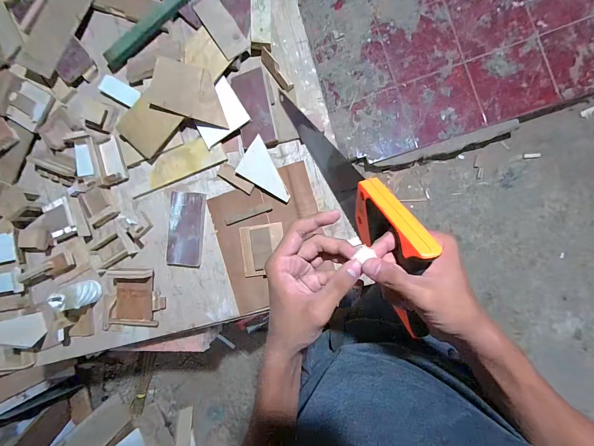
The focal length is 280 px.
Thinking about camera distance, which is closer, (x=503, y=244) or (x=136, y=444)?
(x=503, y=244)

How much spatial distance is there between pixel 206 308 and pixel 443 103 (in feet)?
4.22

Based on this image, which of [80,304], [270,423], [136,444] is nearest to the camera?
[270,423]

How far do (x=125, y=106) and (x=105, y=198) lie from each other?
0.26 metres

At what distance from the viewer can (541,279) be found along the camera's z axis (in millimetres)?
1269

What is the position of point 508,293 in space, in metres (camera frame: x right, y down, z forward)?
(0.980, 0.326, 1.289)

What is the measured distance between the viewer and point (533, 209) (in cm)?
130.0

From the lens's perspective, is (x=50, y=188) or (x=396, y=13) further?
(x=396, y=13)

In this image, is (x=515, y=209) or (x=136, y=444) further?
(x=136, y=444)

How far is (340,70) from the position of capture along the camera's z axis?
4.311 ft

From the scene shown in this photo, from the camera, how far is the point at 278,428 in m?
0.29

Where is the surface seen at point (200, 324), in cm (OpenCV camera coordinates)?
(-26.8, 28.2, 77.5)

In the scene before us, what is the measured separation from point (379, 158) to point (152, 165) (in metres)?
0.93

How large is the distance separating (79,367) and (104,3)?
1.73m

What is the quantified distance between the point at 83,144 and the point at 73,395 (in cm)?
158.0

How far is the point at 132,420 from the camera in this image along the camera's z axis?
1556 millimetres

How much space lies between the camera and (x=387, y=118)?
1271 millimetres

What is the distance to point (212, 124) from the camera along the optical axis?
728 millimetres

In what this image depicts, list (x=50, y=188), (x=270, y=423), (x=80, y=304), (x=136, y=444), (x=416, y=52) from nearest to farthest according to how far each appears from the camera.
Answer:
(x=270, y=423), (x=80, y=304), (x=50, y=188), (x=416, y=52), (x=136, y=444)

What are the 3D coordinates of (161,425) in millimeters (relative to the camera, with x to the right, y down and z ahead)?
(-751, 1122, 1543)

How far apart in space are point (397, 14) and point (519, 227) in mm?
1135

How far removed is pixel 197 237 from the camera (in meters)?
0.75

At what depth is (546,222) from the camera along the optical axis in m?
1.29
